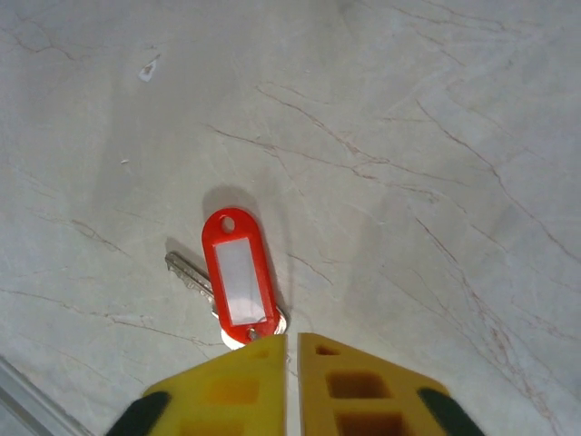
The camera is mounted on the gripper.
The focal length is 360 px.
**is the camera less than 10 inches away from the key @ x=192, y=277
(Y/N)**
Y

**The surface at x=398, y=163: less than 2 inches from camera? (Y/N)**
N

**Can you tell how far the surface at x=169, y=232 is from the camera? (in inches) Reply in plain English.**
Judging by eye, the surface at x=169, y=232 is 5.4 inches from the camera.

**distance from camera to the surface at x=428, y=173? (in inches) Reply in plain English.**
Looking through the camera, the surface at x=428, y=173 is about 4.1 inches away.

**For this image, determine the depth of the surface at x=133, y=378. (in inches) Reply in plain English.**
The camera depth at the surface at x=133, y=378 is 6.0 inches.

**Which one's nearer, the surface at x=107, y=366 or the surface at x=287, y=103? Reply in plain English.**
Comparing the surface at x=107, y=366 with the surface at x=287, y=103, the nearer to the camera is the surface at x=287, y=103.

